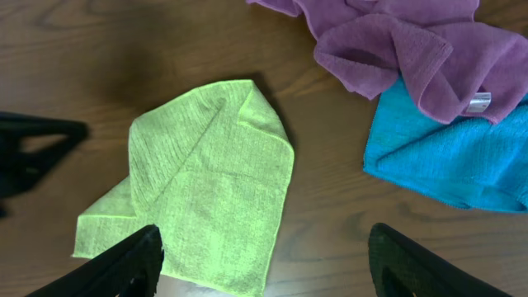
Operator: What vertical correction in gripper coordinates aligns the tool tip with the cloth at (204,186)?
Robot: 14.2 cm down.
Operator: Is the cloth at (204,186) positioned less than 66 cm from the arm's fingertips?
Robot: Yes.
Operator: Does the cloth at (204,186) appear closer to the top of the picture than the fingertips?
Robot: Yes.
